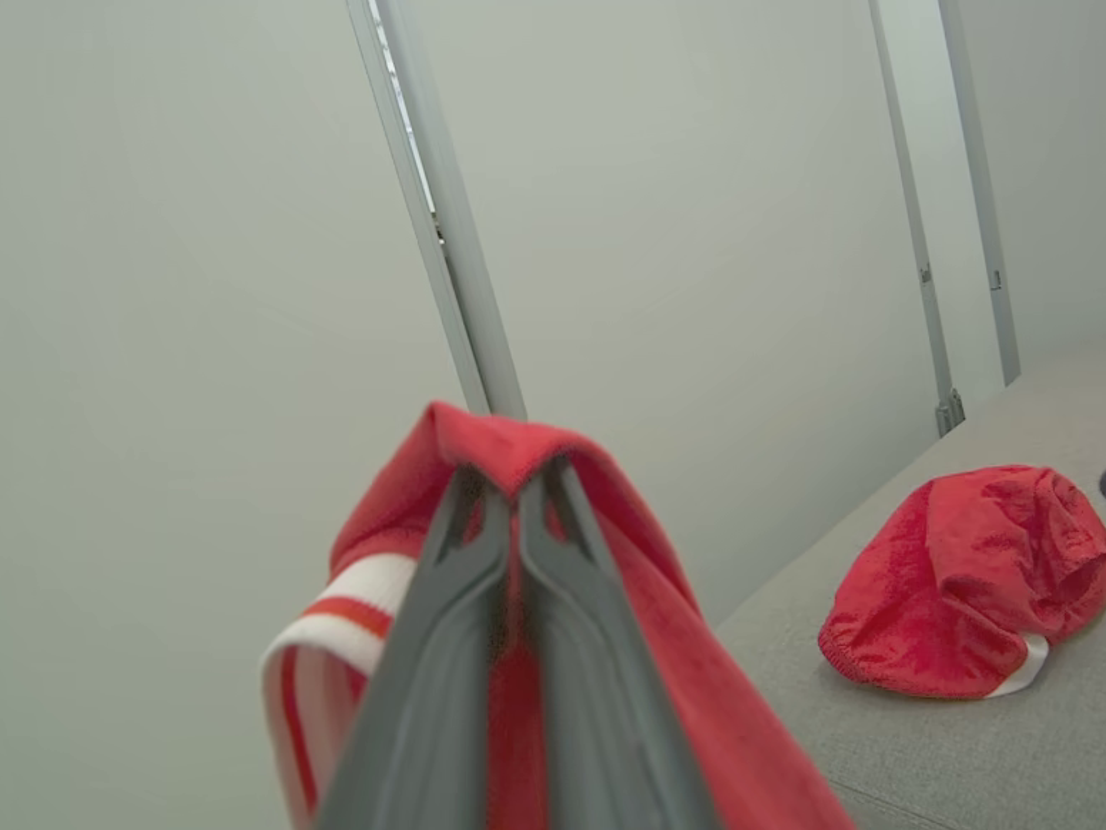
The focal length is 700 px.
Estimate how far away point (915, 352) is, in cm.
136.6
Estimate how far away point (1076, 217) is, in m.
1.133
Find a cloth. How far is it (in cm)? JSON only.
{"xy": [991, 568], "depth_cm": 42.4}
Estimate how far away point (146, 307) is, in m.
0.577
